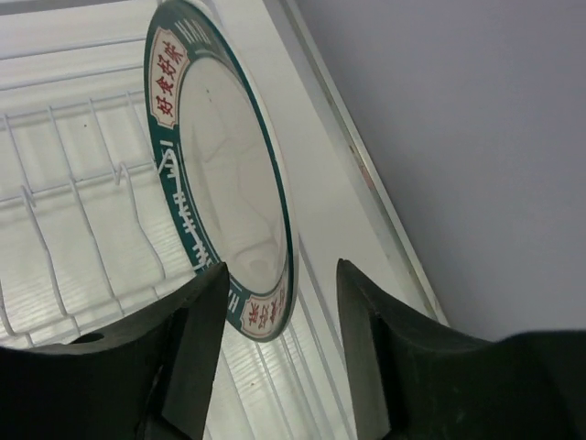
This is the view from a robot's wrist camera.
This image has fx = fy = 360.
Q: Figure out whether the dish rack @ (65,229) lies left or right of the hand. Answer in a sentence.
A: Relative to the end effector, the dish rack @ (65,229) falls on the left.
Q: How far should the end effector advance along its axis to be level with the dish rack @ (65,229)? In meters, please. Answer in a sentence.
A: Measured along the approach axis, the fingertips are short of the dish rack @ (65,229) by 0.101 meters.
